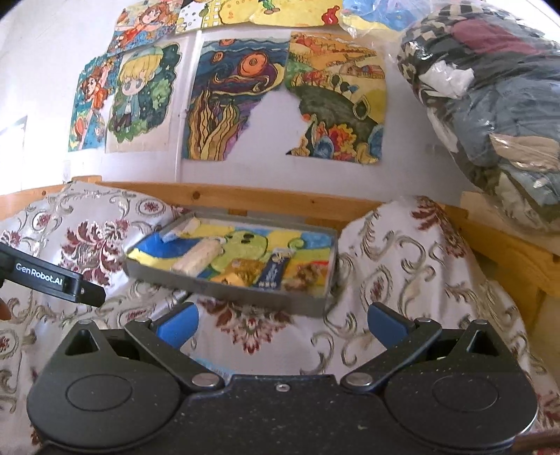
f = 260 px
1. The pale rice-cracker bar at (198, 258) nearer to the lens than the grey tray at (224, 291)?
No.
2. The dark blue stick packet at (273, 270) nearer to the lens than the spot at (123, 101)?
Yes.
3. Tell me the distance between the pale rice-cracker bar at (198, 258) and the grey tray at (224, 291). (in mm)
95
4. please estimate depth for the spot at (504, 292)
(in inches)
11.7
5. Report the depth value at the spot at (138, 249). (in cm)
43.2
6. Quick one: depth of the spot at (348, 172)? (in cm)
61.6
